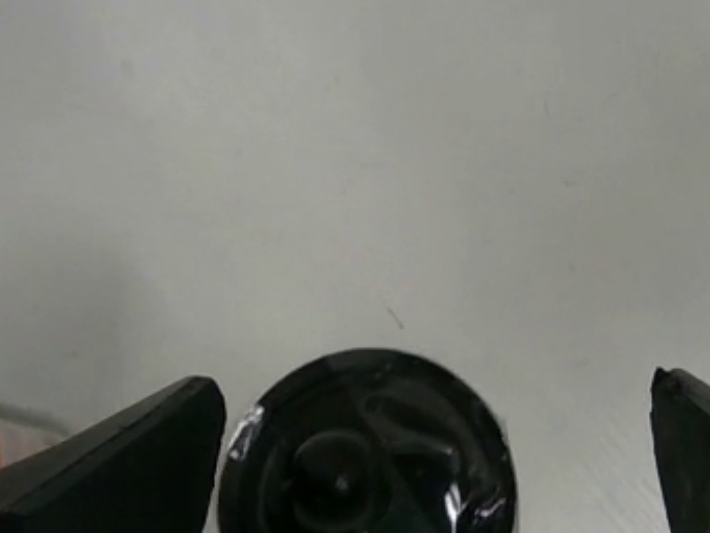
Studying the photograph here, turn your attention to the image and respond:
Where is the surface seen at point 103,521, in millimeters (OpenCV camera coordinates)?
(-30, 31, 104)

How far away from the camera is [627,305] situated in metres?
0.277

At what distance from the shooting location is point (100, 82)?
0.339 meters

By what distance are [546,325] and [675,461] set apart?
155 mm

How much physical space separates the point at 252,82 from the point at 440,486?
0.213 metres

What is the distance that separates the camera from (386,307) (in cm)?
29.1

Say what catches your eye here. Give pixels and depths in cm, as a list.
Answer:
- black cap [365,502]: 15.7 cm

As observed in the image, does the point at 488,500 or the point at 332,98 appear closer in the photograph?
the point at 488,500

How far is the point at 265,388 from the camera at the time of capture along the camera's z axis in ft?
0.946

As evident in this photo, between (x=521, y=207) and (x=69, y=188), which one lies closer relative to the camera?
(x=521, y=207)

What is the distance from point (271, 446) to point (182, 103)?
0.645 feet

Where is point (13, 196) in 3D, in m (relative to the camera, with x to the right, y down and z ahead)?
(-0.127, -0.026, 0.328)

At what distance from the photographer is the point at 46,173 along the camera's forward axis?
0.329 metres

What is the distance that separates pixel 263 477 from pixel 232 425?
122 mm

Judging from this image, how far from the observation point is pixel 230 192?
12.39 inches

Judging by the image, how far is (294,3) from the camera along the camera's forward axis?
33.9 centimetres

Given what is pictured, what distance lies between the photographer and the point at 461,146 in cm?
30.7

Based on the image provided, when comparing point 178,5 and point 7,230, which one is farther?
point 178,5
